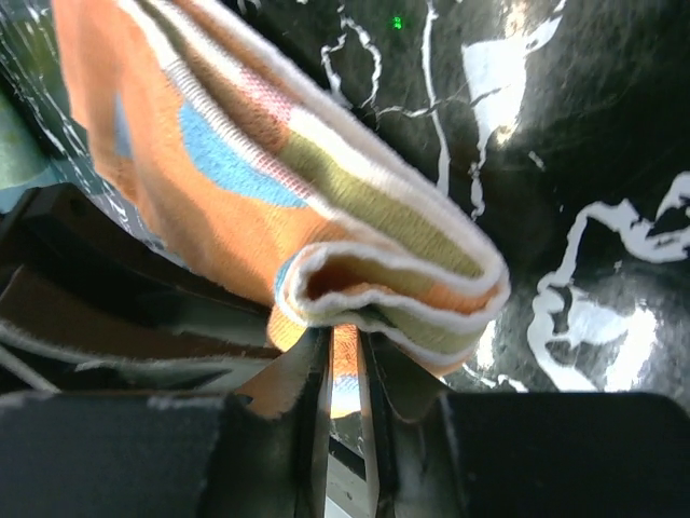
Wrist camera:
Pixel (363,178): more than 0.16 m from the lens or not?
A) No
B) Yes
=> A
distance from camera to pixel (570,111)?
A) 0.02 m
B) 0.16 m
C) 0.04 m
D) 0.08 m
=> D
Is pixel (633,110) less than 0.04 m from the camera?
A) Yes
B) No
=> B
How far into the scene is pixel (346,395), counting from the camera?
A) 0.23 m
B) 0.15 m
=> B
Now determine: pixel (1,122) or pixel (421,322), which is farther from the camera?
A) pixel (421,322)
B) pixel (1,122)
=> B
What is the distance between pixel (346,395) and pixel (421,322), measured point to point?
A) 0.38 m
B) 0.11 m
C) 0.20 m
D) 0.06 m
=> D
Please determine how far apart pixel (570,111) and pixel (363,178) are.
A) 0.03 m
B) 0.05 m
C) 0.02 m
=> B
